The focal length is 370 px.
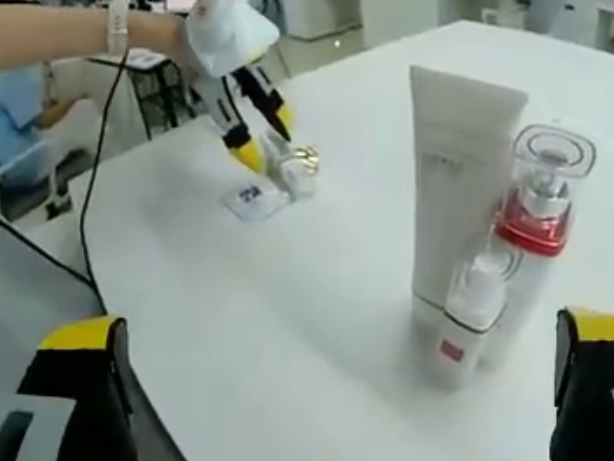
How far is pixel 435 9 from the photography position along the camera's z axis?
2155 mm

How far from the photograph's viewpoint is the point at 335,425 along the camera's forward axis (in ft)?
0.729

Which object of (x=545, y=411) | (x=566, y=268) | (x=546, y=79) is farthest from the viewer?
(x=546, y=79)

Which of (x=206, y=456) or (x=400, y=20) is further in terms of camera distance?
(x=400, y=20)

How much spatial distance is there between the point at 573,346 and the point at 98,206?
0.511 meters

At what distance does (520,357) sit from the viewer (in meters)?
0.228

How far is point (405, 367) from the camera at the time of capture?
0.804 feet

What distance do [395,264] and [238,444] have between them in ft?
0.645

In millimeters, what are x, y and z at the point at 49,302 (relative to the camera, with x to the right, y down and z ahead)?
(-249, 84, 293)

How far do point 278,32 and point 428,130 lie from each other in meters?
0.201

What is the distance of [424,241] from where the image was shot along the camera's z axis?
0.714 ft

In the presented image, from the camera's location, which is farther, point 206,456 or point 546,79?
point 546,79

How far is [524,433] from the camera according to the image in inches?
7.31

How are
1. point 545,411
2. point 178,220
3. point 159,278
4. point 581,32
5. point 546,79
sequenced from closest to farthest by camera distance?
1. point 545,411
2. point 159,278
3. point 178,220
4. point 546,79
5. point 581,32

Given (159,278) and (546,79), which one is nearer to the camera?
(159,278)

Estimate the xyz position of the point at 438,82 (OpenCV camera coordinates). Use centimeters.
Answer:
(6.2, -6.8, 15.6)

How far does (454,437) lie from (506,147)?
18.1cm

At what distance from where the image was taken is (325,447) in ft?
0.692

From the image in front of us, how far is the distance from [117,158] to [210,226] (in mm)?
274

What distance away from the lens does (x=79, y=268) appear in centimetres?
36.4

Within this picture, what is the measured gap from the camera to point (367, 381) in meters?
0.243

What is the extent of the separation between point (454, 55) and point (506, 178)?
0.706 meters

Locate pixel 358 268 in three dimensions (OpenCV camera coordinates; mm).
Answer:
(44, 33, 321)
